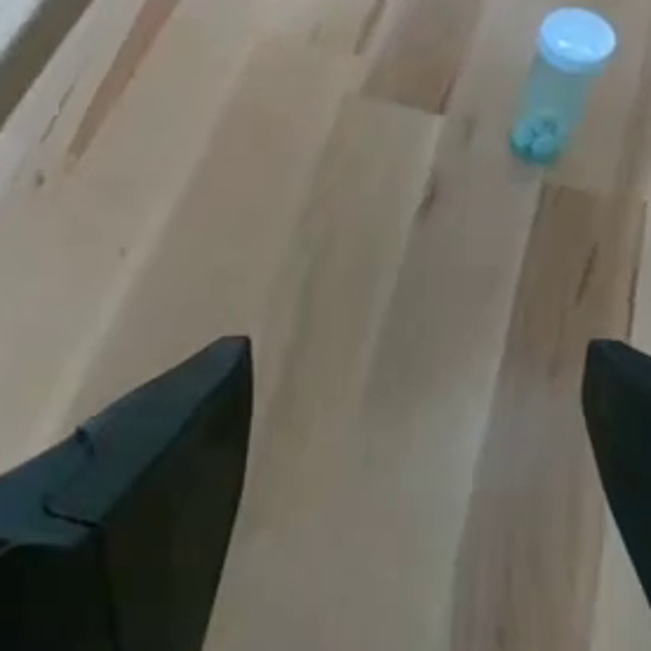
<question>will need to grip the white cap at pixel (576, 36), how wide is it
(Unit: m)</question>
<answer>0.027 m</answer>
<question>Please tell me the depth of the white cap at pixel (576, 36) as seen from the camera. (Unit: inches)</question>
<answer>About 10.6 in.</answer>
